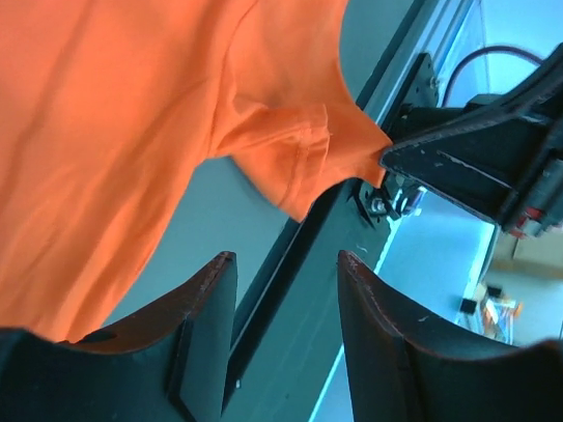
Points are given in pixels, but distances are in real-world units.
The direct distance between the spot at pixel (62, 312) and the spot at pixel (246, 47) works out to 165 mm.
From the viewpoint of this photo, the spot at pixel (118, 158) is 181 mm away.
The distance from the camera to the spot at pixel (246, 47) is 228 mm.
Relative to the camera, the spot at pixel (396, 268) is deeper than the spot at pixel (124, 161) by 296 mm.
